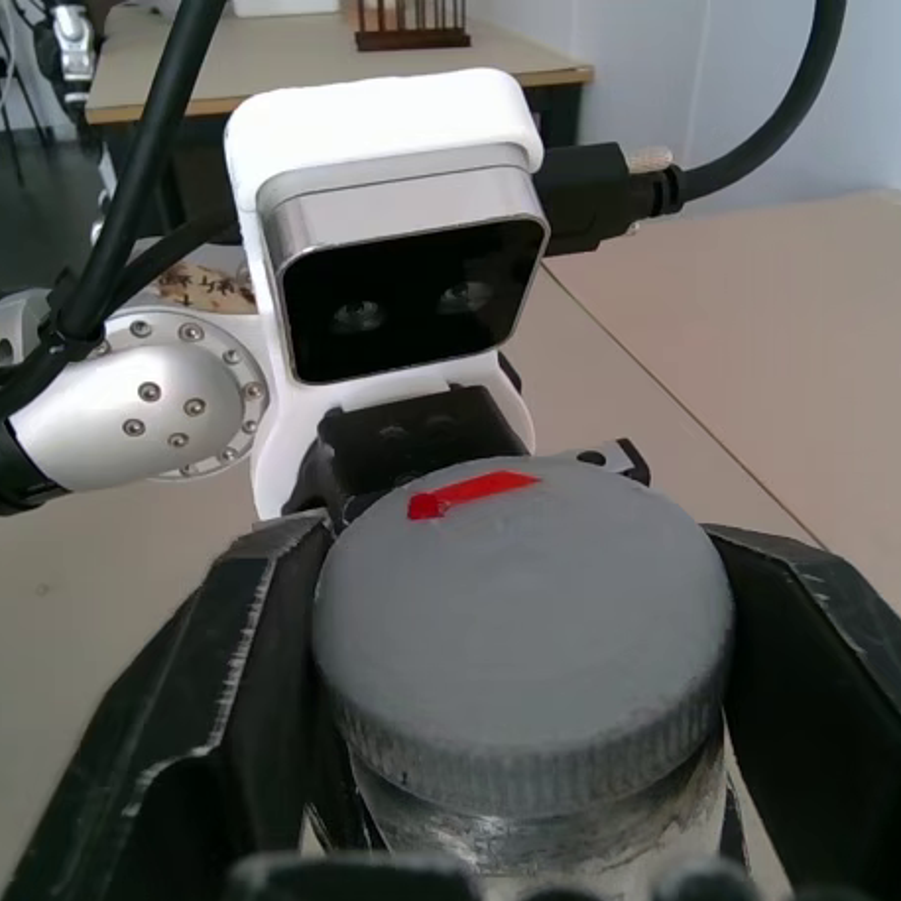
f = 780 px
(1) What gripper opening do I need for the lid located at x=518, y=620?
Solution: 4.3 centimetres
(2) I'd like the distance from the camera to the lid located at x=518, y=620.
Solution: 8.1 centimetres
